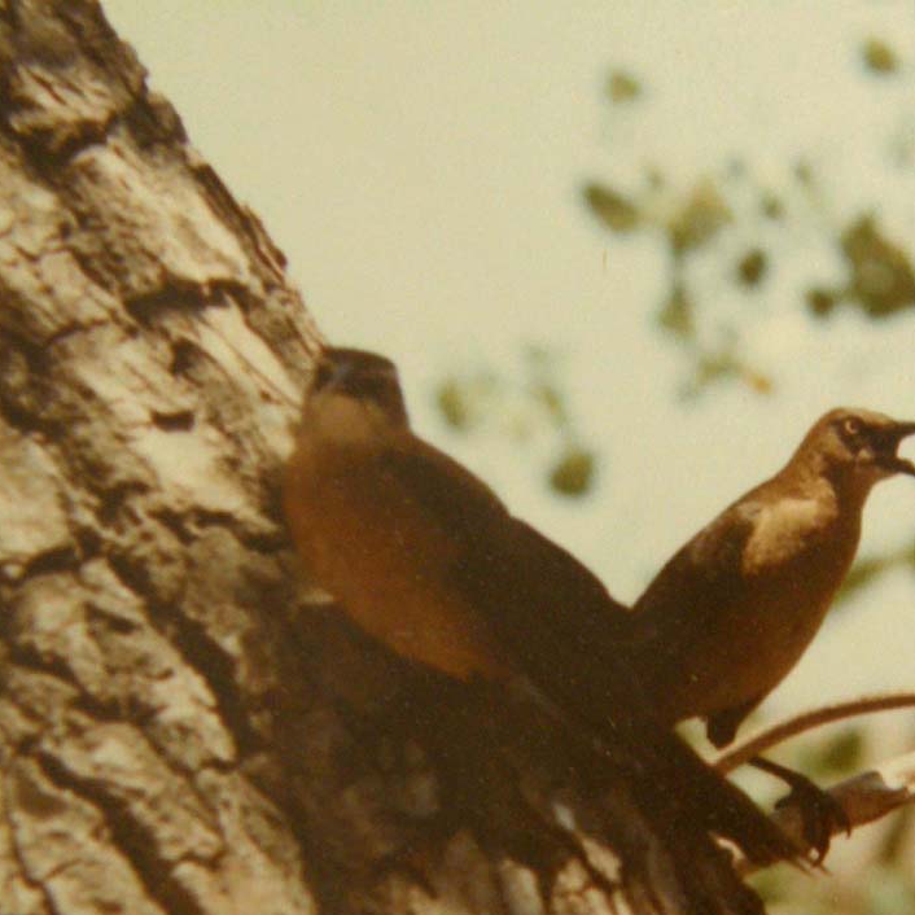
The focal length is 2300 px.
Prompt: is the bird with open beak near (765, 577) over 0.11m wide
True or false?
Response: false

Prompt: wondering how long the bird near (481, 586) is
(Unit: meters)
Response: I'd say 0.257m.

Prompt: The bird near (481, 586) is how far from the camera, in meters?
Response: Close to 0.906m.

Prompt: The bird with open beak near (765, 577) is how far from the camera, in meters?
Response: 1.134m or so.

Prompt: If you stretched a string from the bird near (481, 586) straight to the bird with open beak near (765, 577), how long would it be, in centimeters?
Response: approx 26.0cm

